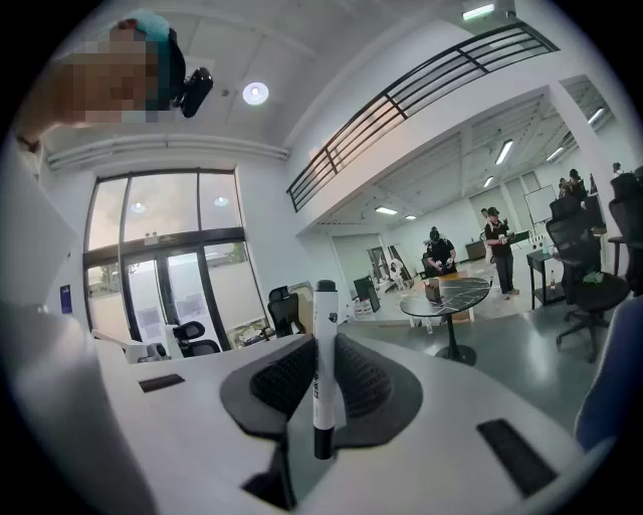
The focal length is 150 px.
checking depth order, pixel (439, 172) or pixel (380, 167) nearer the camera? pixel (380, 167)
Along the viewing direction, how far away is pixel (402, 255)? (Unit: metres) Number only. 7.25
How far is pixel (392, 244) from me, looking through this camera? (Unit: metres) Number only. 7.40
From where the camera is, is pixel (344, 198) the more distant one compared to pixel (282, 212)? No.
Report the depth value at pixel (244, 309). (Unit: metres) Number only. 3.03
